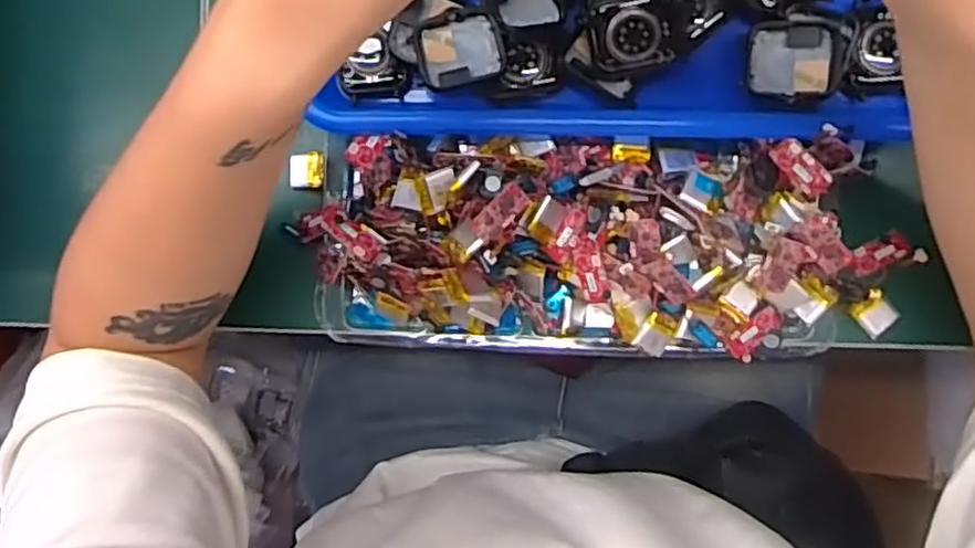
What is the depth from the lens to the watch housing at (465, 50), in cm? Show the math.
Edge pixels: (416, 50), (505, 50)
Physical span across the view ≈ 4.4 cm
Apparent span = 505 − 416 = 89 px
Focal length ≈ 730 px
Depth = focal length × physical span / apparent span = 730 × 4.4 / 89 = 36.1 cm
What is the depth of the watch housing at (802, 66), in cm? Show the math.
Edge pixels: (746, 61), (845, 61)
Physical span across the view ≈ 4.7 cm
Apparent span = 845 − 746 = 99 px
Depth = focal length × physical span / apparent span = 730 × 4.7 / 99 = 34.7 cm
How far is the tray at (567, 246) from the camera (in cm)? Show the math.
Edge pixels: (314, 258), (928, 254)
Physical span across the view ≈ 30.1 cm
Apparent span = √((928 − 314)² + (258 − 254)²) = 614 px
Depth = focal length × physical span / apparent span = 730 × 30.1 / 614 = 35.8 cm
